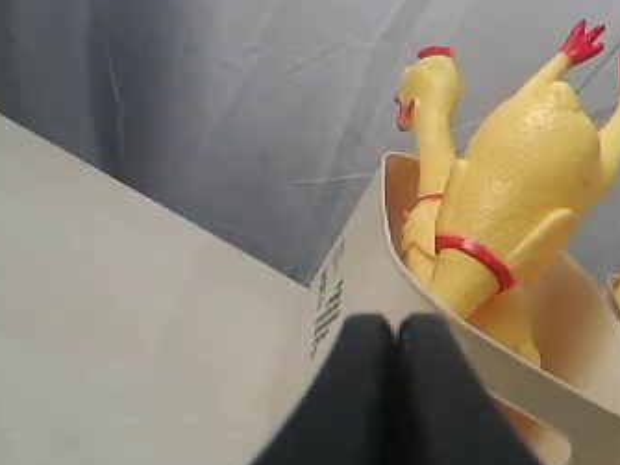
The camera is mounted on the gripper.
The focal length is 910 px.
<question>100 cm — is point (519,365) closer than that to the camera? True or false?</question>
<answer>true</answer>
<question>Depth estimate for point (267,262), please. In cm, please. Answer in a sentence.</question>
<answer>Point (267,262) sits 91.1 cm from the camera.</answer>
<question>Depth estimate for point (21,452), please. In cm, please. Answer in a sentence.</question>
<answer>The range from the camera to point (21,452) is 43.3 cm.</answer>
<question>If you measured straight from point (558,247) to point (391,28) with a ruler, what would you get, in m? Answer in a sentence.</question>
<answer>The Euclidean distance from point (558,247) to point (391,28) measures 0.338 m.</answer>
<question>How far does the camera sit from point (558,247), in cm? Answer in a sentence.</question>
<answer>The camera is separated from point (558,247) by 53.1 cm.</answer>
